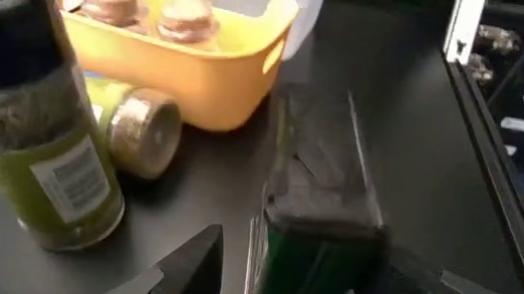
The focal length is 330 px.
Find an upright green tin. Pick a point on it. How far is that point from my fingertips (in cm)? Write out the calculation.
Where the fingertips would meet: at (277, 241), depth: about 11.0 cm
Upright green tin: at (309, 250), depth: about 7.9 cm
Ahead = object depth - fingertip depth = 7.9 - 11.0 = -3.1 cm
Right of the fingertips: about 0.5 cm
Down from the fingertips: about -0.3 cm
Total distance = sqrt(ahead^2 + right^2 + down^2) = sqrt((-3.1)^2 + 0.5^2 + (-0.3)^2) = 3.2 cm
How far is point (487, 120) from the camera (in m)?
0.249
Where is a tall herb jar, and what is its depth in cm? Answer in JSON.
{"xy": [28, 140], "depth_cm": 10.3}
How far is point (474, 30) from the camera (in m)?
0.319
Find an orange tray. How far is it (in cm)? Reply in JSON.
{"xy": [214, 69], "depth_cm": 16.9}
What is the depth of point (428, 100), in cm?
26.5
